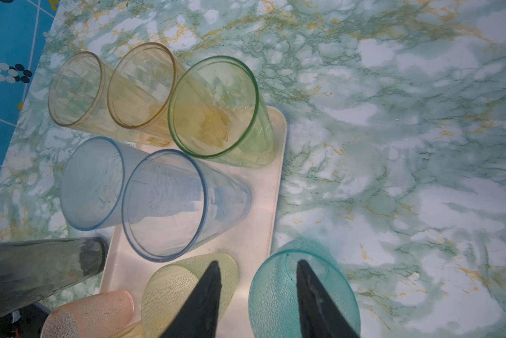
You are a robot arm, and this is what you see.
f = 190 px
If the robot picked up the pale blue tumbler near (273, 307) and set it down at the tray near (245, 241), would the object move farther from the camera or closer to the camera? farther
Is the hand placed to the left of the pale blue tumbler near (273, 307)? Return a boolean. true
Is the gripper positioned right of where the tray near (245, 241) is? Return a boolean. true
